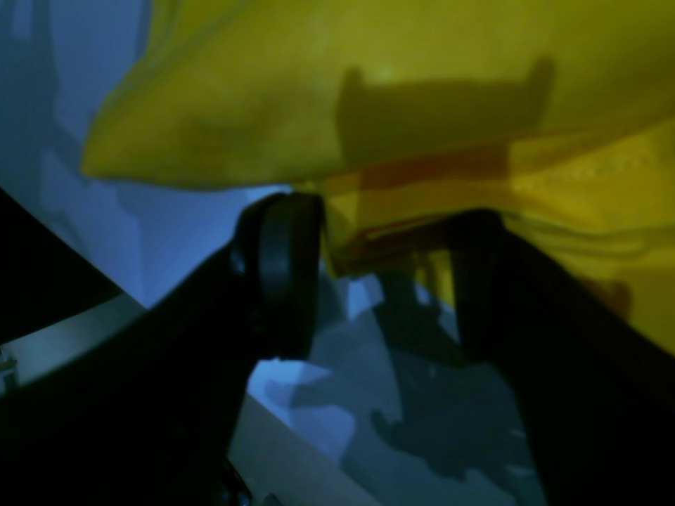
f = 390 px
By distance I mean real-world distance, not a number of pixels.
Determine the distance from pixel (x=344, y=399) to pixel (x=101, y=211). A rough figure will do. Tell me briefly.
Answer: Roughly 19cm in a straight line.
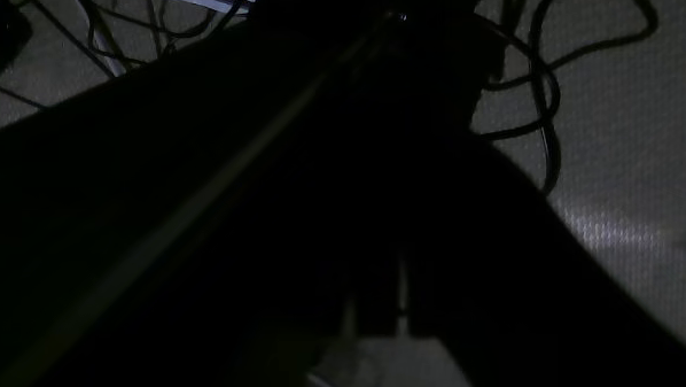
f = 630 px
Determine the distance from pixel (x=659, y=2) to pixel (x=659, y=229). A rough figure will do. Tell me briefly.
Answer: Roughly 23cm in a straight line.
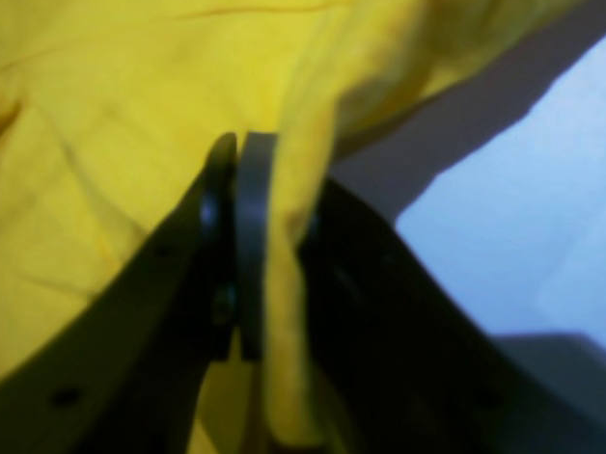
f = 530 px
Determine the distance from pixel (x=548, y=86) to pixel (x=113, y=325). A rough figure will do. Tell me briefly.
Answer: Roughly 10cm in a straight line.
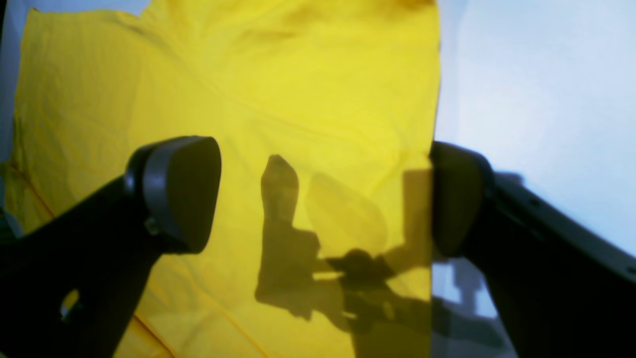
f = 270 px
Determine the distance from pixel (x=264, y=268) to pixel (x=569, y=136). A rough figure will do. Tell me briefly.
Answer: Roughly 16cm in a straight line.
